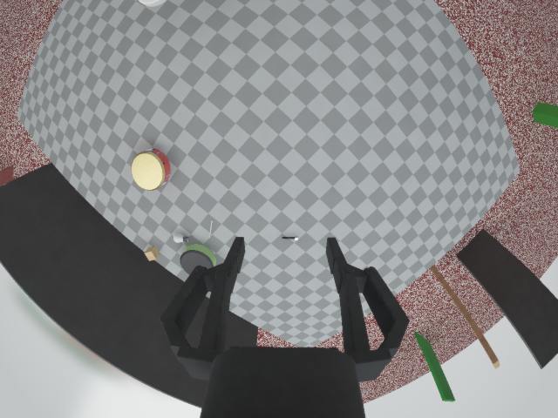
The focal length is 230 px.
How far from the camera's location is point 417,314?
1.982 meters

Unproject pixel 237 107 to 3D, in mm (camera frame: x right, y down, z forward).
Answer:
(-77, -188, 398)

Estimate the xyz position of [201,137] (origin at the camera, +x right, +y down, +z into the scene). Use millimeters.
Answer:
(-150, -140, 421)

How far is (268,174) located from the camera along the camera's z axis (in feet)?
1.487

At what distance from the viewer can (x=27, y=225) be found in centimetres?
47.5

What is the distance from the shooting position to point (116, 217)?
0.498 meters

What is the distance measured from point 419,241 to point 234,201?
0.470 m

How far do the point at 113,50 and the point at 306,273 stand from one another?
2.294 feet

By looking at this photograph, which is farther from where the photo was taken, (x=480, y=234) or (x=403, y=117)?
(x=480, y=234)

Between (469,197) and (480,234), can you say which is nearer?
(469,197)

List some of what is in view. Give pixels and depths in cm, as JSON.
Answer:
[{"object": "bulb", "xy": [180, 238], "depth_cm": 49.8}, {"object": "bolt", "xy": [290, 238], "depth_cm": 50.6}, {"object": "cube", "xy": [152, 252], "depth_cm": 50.9}, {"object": "can", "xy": [151, 169], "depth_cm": 41.1}]

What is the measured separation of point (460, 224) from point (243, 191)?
1.890 feet

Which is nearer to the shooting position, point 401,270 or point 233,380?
point 233,380

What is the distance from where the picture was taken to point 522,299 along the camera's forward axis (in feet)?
2.916

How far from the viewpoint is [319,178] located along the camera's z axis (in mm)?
456

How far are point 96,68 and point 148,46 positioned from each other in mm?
152

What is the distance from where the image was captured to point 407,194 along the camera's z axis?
0.467 m

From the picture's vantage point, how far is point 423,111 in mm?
388
